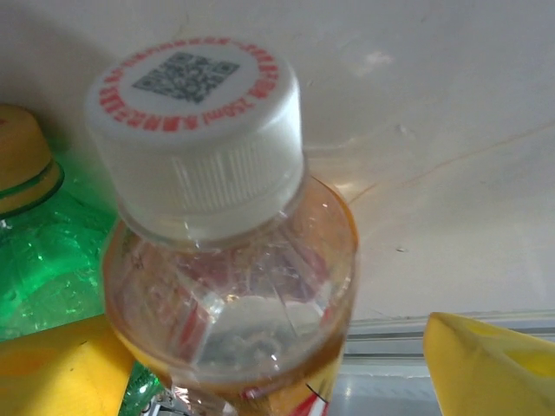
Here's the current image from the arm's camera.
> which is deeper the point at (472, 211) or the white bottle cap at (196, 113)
point at (472, 211)
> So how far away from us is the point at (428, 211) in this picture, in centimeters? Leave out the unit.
9.6
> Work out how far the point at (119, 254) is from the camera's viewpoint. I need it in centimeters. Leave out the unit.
6.9
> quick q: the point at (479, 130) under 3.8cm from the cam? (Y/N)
N
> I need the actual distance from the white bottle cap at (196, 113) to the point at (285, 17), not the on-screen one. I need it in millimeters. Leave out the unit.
36
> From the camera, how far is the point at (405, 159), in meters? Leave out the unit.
0.084
